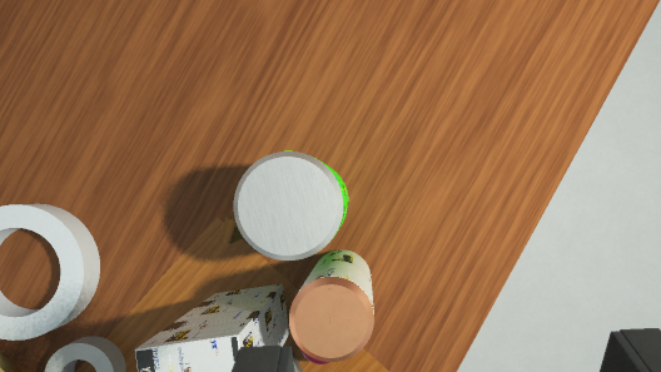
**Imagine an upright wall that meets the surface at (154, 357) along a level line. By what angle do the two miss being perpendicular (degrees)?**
0

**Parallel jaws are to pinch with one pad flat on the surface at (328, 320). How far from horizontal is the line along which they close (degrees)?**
90

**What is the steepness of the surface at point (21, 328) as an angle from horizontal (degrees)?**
0

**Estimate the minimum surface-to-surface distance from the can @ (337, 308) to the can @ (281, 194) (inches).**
0.5

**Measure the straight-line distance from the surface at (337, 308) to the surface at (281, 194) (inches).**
3.3

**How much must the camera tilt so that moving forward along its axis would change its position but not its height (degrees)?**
86

